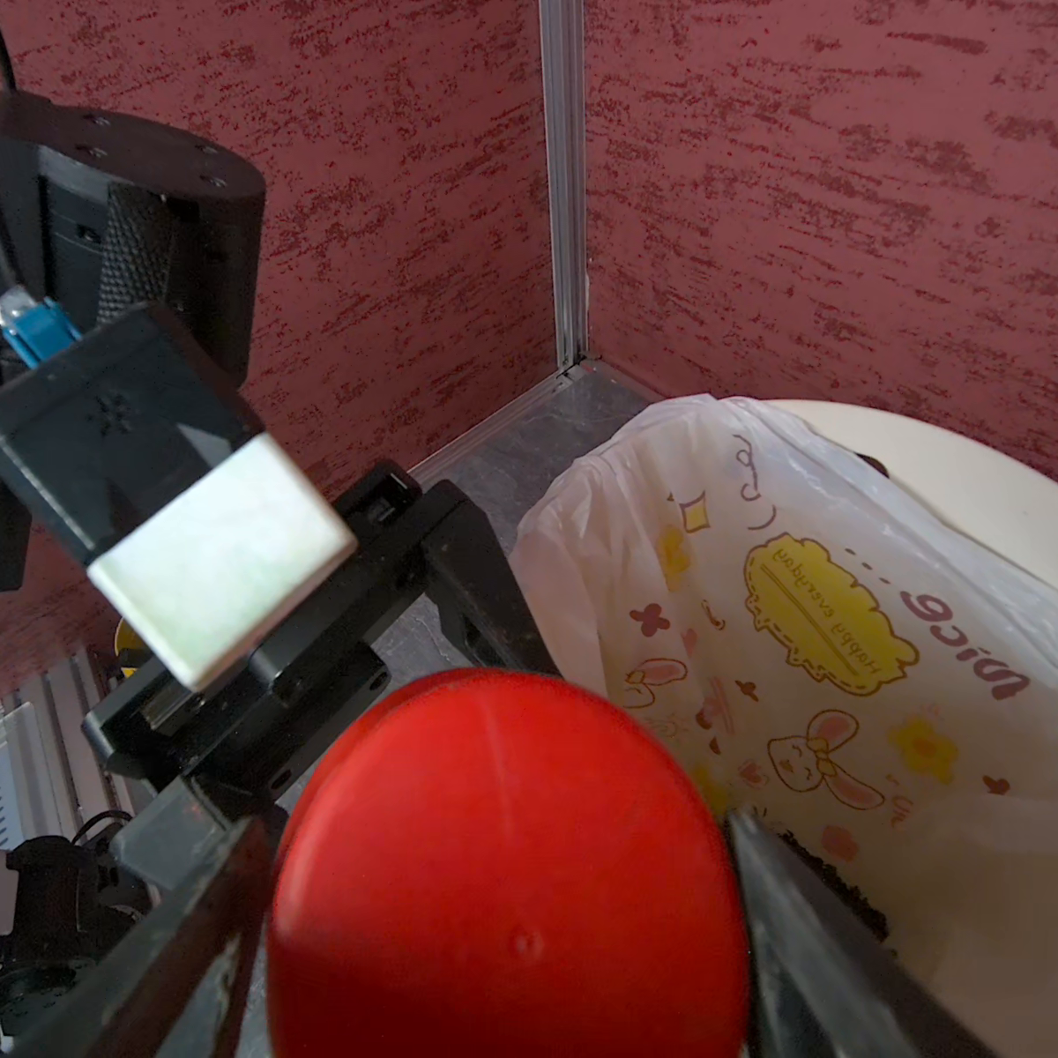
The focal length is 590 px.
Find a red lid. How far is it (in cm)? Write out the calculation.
Pixel: (506, 897)
Endpoints: (280, 864), (729, 864)
Apparent span = 729 - 280 = 449 px
Actual span: about 5.6 cm
Depth = focal length * actual span / apparent span = 590 * 5.6 / 449 = 7.4 cm
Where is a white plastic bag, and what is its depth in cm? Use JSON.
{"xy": [870, 685], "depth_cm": 35.5}
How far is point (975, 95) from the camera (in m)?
0.395
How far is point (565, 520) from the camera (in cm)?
30.0
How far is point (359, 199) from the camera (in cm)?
59.4
